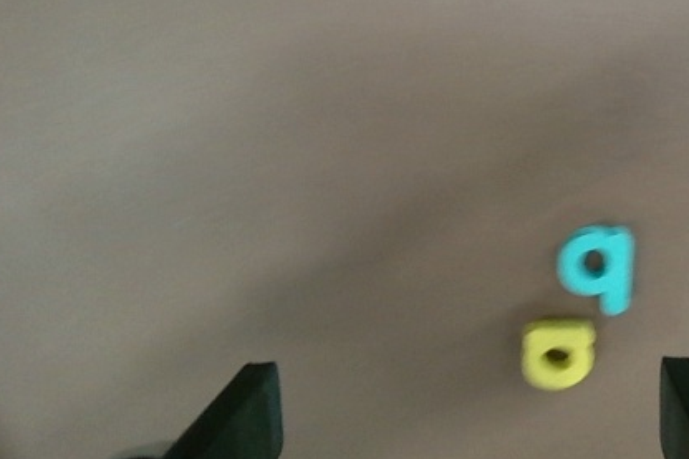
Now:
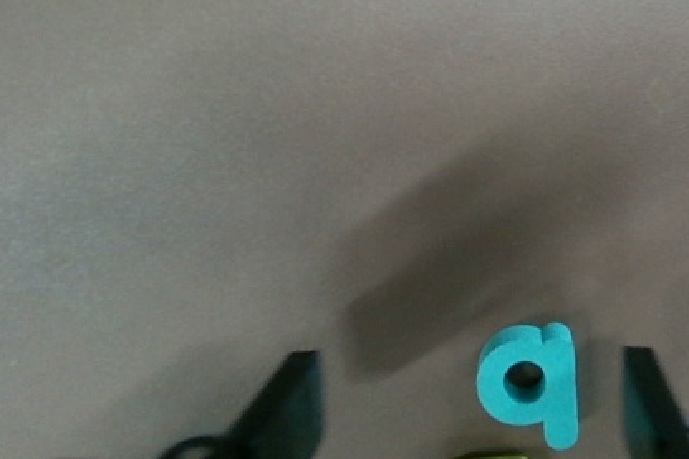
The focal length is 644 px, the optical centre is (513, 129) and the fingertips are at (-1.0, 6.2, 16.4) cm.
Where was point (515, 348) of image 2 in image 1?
[586, 240]
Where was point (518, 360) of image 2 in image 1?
[589, 248]
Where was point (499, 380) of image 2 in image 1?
[572, 262]
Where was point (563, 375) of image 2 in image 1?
[620, 261]
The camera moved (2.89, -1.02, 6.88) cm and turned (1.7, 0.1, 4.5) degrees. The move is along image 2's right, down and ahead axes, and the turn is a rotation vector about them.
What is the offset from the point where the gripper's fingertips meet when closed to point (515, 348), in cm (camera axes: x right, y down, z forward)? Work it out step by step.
Same point in image 1: (586, 240)
Lens distortion: small
Corrected for the turn = (586, 240) rotated by (-1.7, -0.1, -4.5) degrees = (595, 254)
Shift in y = 254 - 348 = -94 px
Pixels from centre = 254 - 129 = 125 px
Depth = (focal length · move down - pixels from centre · move ahead) / shift = (644 · (-1.02) - 125 · 6.88) / (-94) = (-656.88 - 860) / (-94) = -1516.88 / (-94) = 16.1 cm
Right of the camera = (x - centre x) · depth / focal length = (515 - 513) · 16.1 / 644 = 0.1 cm
Down from the camera = (y - centre y) · depth / focal length = (348 - 129) · 16.1 / 644 = 5.5 cm
From the fingertips = (right, down, depth) - fingertips = (0.1, 5.5, 16.1) - (-1.0, 6.2, 16.4) = (1.1, -0.7, -0.3) cm
Between the fingers? yes
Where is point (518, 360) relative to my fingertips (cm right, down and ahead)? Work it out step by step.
Same point in image 1: (589, 248)
Lens distortion: small
Corrected for the turn = (589, 248) rotated by (-1.7, -0.1, -4.5) degrees = (598, 261)
Shift in y = 261 - 360 = -99 px
Pixels from centre = 261 - 129 = 132 px
Depth = (focal length · move down - pixels from centre · move ahead) / shift = (644 · (-1.02) - 132 · 6.88) / (-99) = (-656.88 - 908.16) / (-99) = -1565.04 / (-99) = 15.8 cm
Right of the camera = (x - centre x) · depth / focal length = (518 - 513) · 15.8 / 644 = 0.1 cm
Down from the camera = (y - centre y) · depth / focal length = (360 - 129) · 15.8 / 644 = 5.7 cm
From the fingertips = (right, down, depth) - fingertips = (0.1, 5.7, 15.8) - (-1.0, 6.2, 16.4) = (1.1, -0.5, -0.6) cm
Between the fingers? yes
